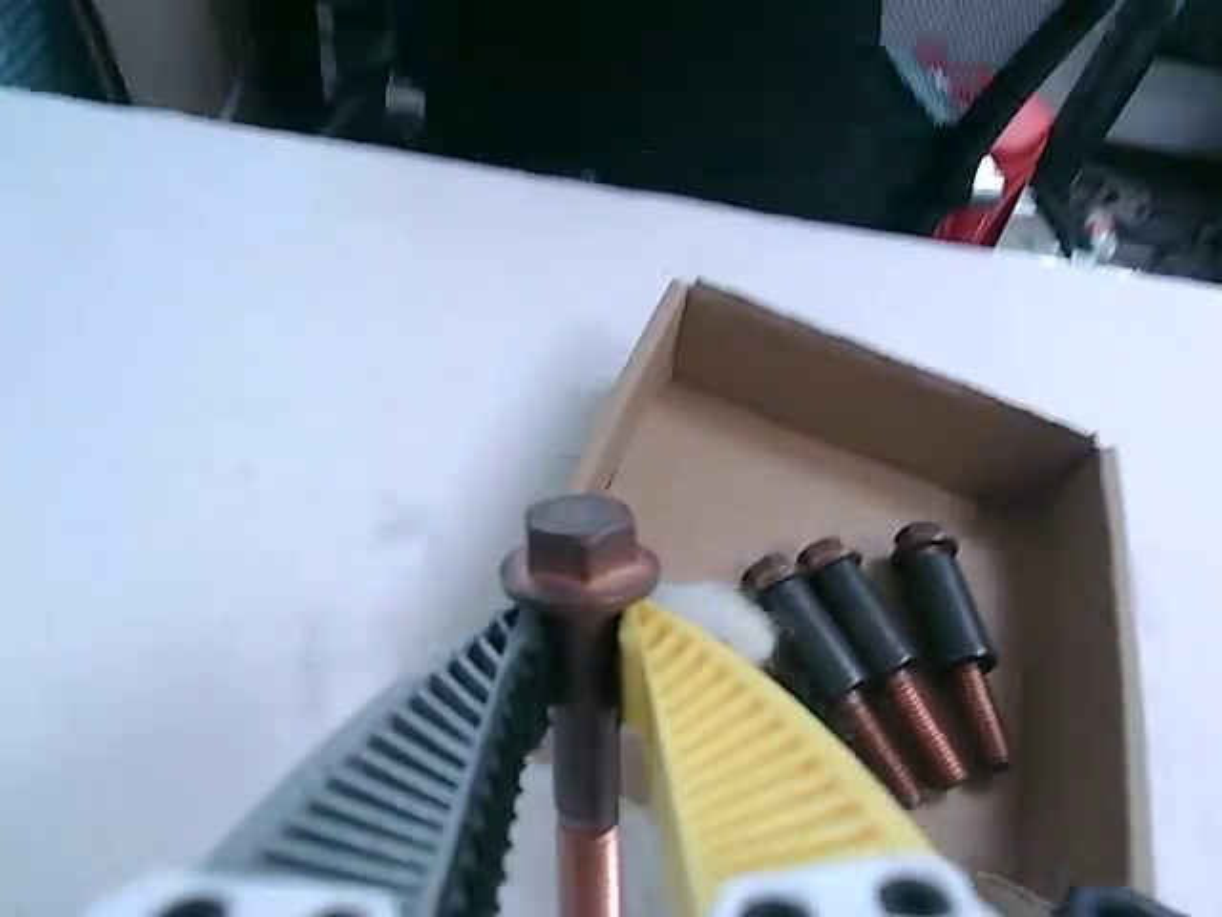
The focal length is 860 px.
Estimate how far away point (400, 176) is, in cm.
37.5
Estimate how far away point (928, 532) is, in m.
0.27
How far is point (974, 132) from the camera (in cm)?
68.2
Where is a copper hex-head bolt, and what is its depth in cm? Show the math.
Pixel: (930, 574)
Endpoints: (914, 522), (1001, 769)
Apparent size = sqrt((1001 - 914)^2 + (769 - 522)^2) = 262 px
Physical size: about 7.4 cm
Distance from the camera = focal length * physical size / apparent size = 860 * 7.4 / 262 = 24.3 cm
